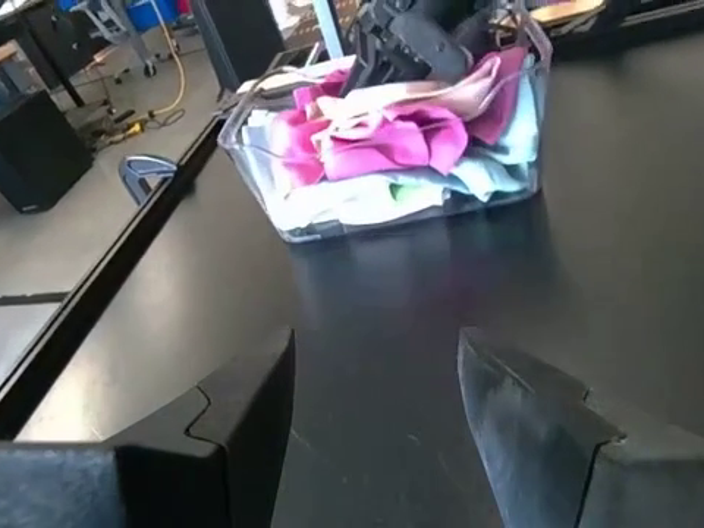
### How far away does the spot at (x=569, y=385) sit from the point where this was shot?
(A) 791 mm
(B) 77 mm
(C) 364 mm
(D) 167 mm
B

### Which of these is closer to the viewer: the spot at (x=481, y=465) or the spot at (x=527, y=346)?
(A) the spot at (x=527, y=346)
(B) the spot at (x=481, y=465)
B

### Which has the larger distance to the camera, the spot at (x=625, y=301) or the spot at (x=109, y=421)?
(A) the spot at (x=625, y=301)
(B) the spot at (x=109, y=421)
B

### What's the depth to the spot at (x=209, y=283)?
(A) 905 mm
(B) 431 mm
(C) 206 mm
B

### How far does the camera sit from the spot at (x=527, y=439)?
(A) 134 mm
(B) 414 mm
(C) 76 mm
(D) 235 mm
C

### Distance between the spot at (x=209, y=283) and the spot at (x=481, y=465) please
(A) 286 mm
(B) 73 mm
(C) 144 mm
(D) 37 mm
A

